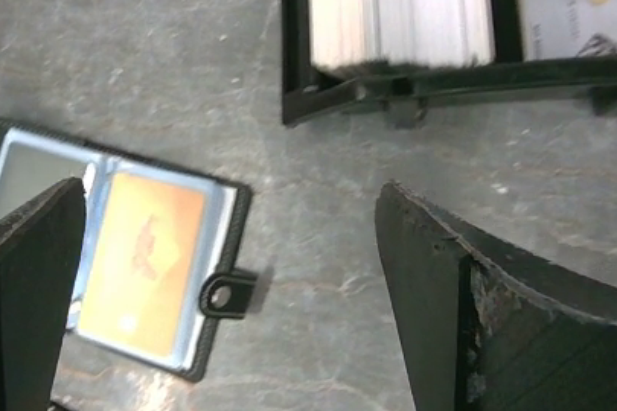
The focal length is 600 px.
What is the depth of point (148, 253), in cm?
31.2
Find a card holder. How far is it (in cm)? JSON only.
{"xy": [159, 280], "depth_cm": 30.9}
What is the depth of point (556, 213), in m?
0.272
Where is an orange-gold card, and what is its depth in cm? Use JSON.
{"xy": [153, 216], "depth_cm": 31.5}
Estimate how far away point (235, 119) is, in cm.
32.2
